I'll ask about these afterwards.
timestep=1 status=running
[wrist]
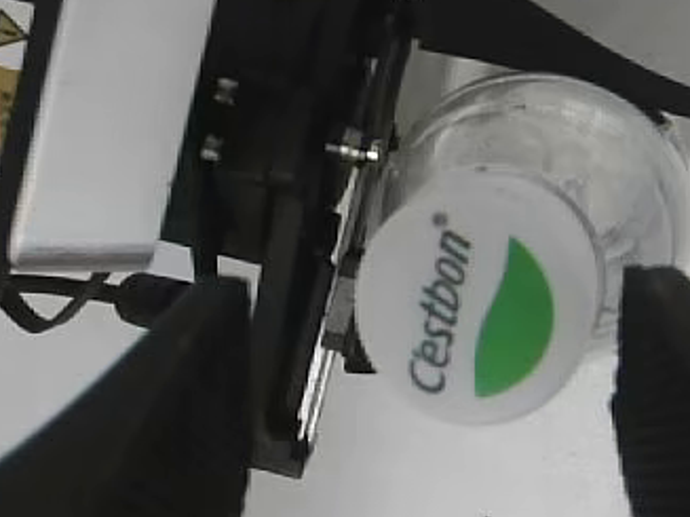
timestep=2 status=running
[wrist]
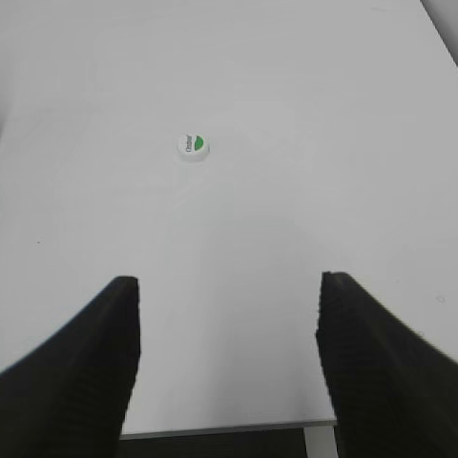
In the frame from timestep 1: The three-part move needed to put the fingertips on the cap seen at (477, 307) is 0.005 m to the right, 0.001 m up and 0.007 m forward.
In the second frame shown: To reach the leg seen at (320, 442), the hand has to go right.
